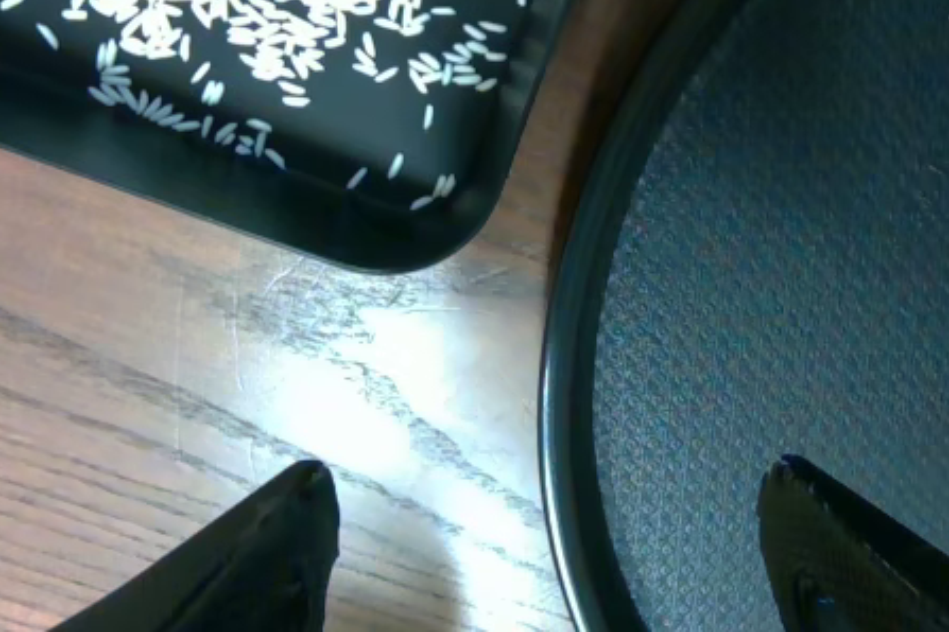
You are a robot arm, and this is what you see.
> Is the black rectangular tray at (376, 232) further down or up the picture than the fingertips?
Up
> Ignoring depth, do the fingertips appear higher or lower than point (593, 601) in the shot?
Higher
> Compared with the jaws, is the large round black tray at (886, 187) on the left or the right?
right
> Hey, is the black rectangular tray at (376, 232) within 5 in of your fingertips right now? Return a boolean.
True
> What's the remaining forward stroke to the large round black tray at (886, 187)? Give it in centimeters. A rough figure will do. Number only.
11
